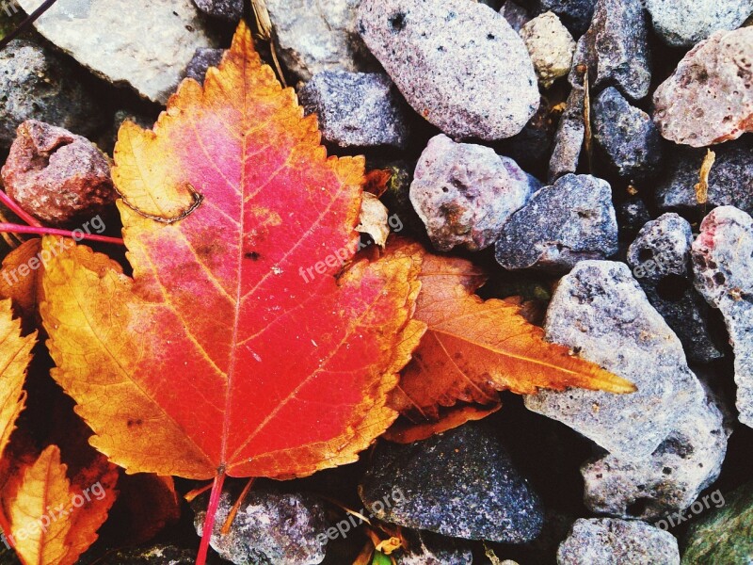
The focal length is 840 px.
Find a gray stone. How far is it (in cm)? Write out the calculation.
Position in the image: (621, 351)
Edges: (584, 261), (648, 455)
Span in the image = √((648 - 584)² + (455 - 261)²) = 204 px
Physical span ≈ 3.2 cm
Depth = focal length · physical span / span in the image = 840 · 3.2 / 204 = 13.2 cm
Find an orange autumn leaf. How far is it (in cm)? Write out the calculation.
Position in the image: (480, 346)
Edges: (416, 317), (631, 391)
Span in the image = √((631 - 416)² + (391 - 317)²) = 227 px
Physical span ≈ 3.6 cm
Depth = focal length · physical span / span in the image = 840 · 3.6 / 227 = 13.3 cm
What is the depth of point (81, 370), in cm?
12.1
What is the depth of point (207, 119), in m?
0.121
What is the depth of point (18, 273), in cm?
13.8
